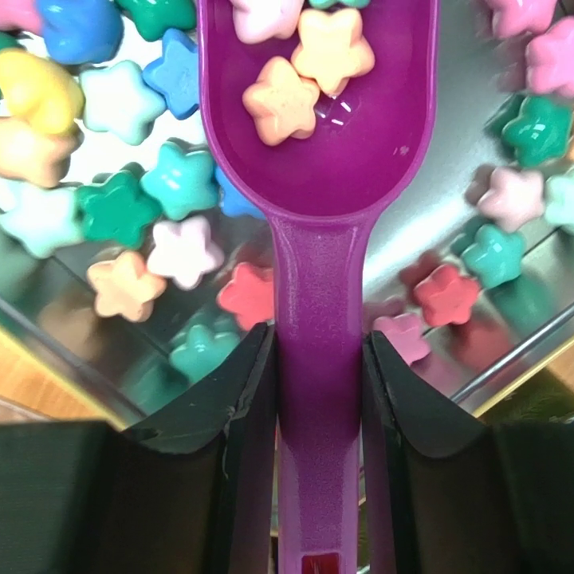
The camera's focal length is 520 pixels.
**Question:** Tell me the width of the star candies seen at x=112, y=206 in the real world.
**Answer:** Around 0.023 meters.

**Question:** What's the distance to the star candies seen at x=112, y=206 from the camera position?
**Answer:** Around 0.153 meters.

